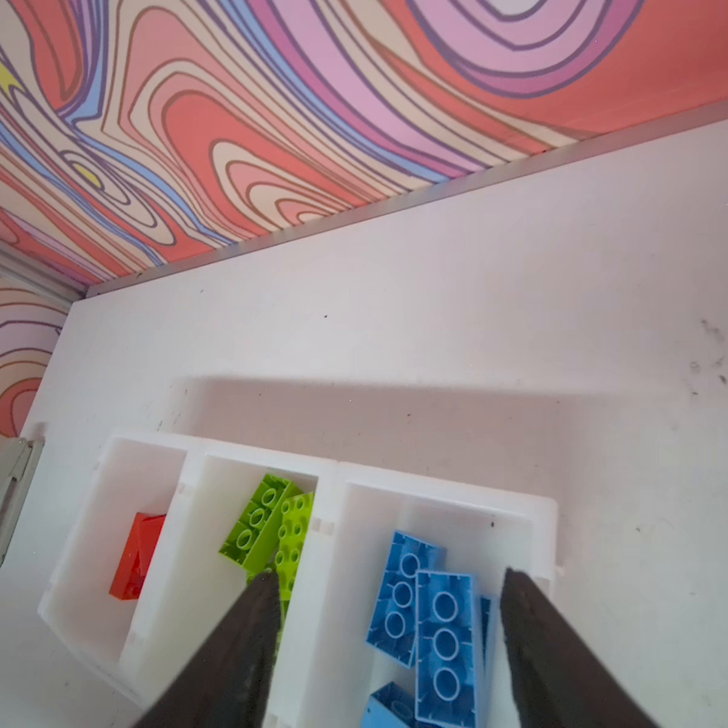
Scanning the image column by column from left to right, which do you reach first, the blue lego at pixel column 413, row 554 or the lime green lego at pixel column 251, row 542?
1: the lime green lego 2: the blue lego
1
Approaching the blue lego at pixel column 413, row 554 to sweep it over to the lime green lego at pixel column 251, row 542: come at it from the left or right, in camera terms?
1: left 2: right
2
